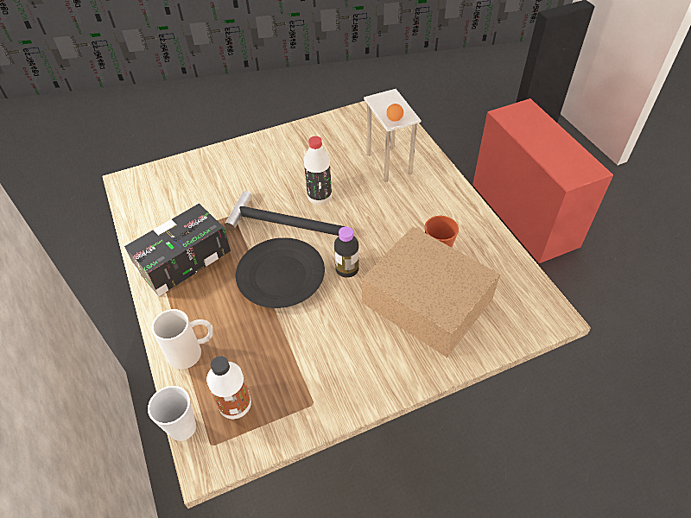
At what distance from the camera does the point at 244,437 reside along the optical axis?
1.05 metres

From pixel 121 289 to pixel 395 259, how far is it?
1.61m

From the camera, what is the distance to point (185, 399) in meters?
1.02

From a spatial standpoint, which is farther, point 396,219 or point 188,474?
point 396,219

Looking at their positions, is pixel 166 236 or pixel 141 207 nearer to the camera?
pixel 166 236

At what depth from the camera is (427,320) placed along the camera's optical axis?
1.10 metres

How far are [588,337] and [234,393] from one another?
165.4 centimetres

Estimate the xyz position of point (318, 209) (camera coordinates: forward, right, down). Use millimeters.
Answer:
(1408, -66, -121)

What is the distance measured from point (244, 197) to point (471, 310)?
620 mm

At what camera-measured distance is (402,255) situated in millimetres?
1196

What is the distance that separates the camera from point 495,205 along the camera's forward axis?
2.62 meters

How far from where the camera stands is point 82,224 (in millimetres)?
2652

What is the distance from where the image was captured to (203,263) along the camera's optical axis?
1289mm

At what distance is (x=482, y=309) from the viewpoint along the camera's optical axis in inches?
46.92

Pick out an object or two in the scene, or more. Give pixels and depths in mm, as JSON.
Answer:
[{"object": "mug", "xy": [183, 344], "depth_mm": 1083}, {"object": "bottle", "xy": [317, 172], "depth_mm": 1336}, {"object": "cup", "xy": [171, 410], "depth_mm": 1051}]

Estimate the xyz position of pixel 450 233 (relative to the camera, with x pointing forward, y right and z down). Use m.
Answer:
(1.283, 0.233, -0.057)

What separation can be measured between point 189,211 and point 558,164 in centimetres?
149.5

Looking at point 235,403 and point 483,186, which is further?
point 483,186
